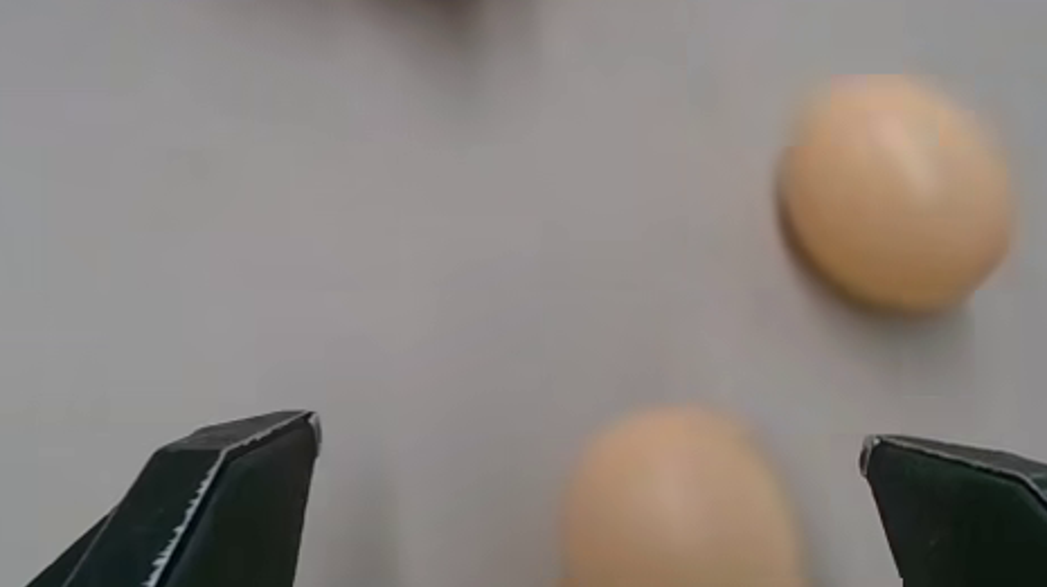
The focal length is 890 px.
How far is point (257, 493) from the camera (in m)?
0.08
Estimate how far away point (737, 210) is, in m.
0.18
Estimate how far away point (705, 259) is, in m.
0.17
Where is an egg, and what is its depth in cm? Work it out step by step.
Position in the image: (895, 185)
Opposite edges: (797, 126), (997, 265)
Size in pixels = √((997 − 797)² + (265 − 126)²) = 244 px
Real size ≈ 4.7 cm
Distance = focal length × real size / size in pixels = 890 × 4.7 / 244 = 17.1 cm
